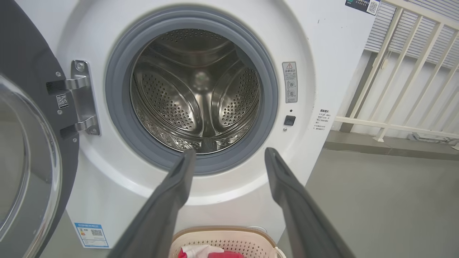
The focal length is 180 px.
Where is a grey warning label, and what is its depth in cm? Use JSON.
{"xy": [289, 82], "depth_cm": 34.5}
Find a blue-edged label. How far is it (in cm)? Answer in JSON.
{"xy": [91, 234], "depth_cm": 46.3}
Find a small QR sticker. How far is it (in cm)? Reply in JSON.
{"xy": [61, 101], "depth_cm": 26.0}
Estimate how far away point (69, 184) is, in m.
0.298
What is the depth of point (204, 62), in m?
0.563
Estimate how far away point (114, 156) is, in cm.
37.6
